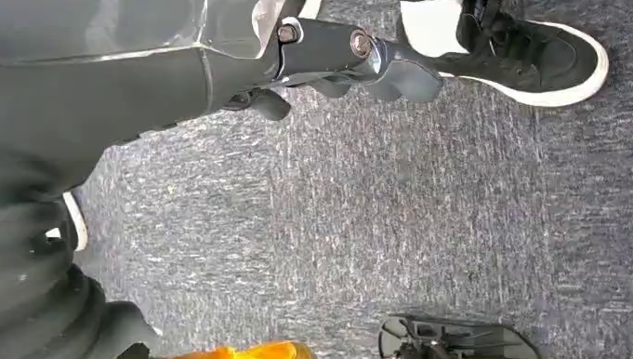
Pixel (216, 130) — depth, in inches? 34.2 inches
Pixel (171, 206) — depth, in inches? 37.2 inches
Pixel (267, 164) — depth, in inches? 31.1 inches
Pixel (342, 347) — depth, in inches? 27.1 inches
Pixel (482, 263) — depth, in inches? 22.2 inches
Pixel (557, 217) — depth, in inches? 20.3 inches
